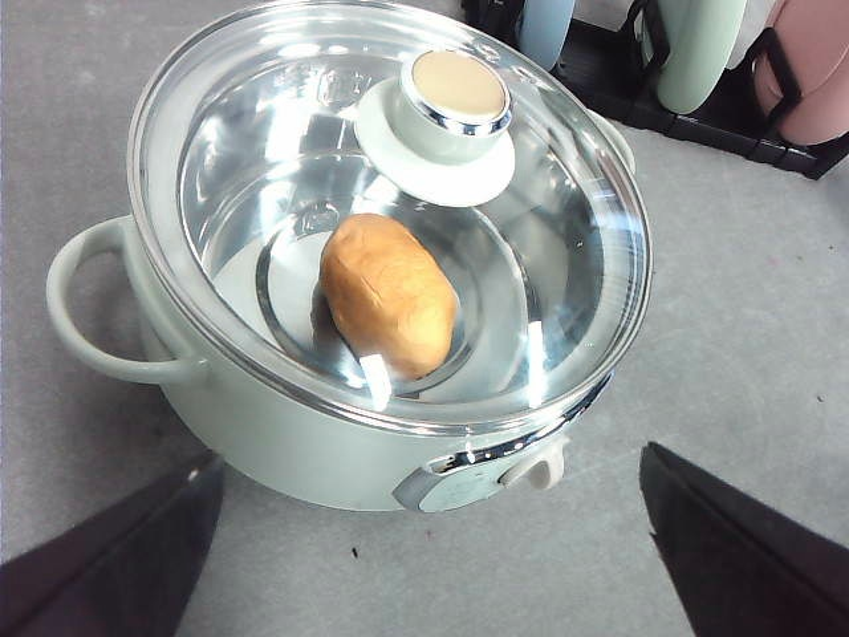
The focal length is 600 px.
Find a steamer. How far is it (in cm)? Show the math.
Location: (312, 445)
Endpoints: (130, 129), (607, 383)
Size in pixels = √((607 - 130)² + (383 - 129)²) = 540 px
Physical size ≈ 22.7 cm
Distance = focal length × physical size / size in pixels = 600 × 22.7 / 540 = 25.2 cm
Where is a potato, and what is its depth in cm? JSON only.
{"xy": [388, 293], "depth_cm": 29.2}
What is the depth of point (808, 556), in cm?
8.2
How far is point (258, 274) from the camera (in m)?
0.341
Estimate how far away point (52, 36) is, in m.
0.437
